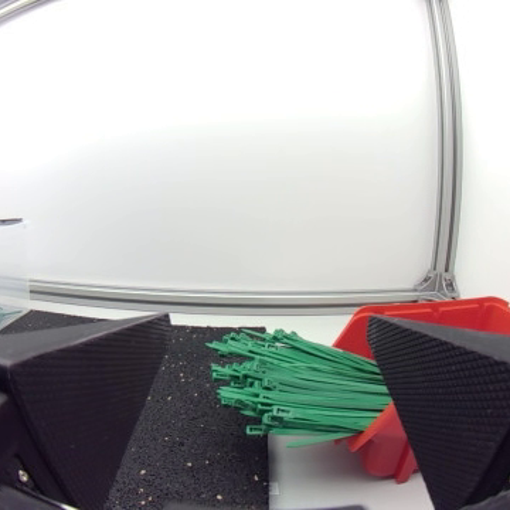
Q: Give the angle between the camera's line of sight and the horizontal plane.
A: 12°
